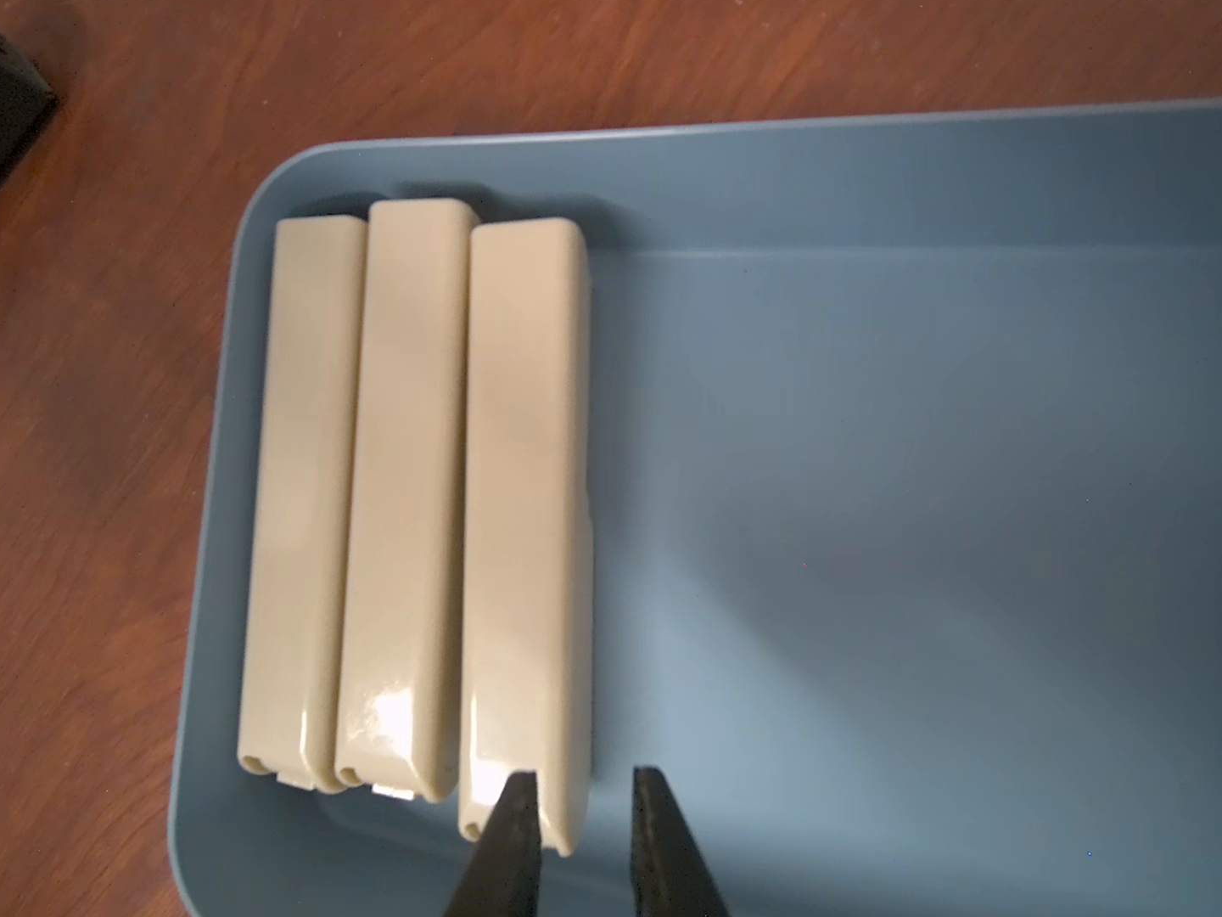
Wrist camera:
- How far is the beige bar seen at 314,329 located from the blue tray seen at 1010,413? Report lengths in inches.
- Approximately 7.0 inches
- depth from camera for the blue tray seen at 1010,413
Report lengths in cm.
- Approximately 14.4 centimetres
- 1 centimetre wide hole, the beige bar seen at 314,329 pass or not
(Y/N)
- N
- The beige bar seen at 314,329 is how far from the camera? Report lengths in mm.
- Approximately 146 millimetres
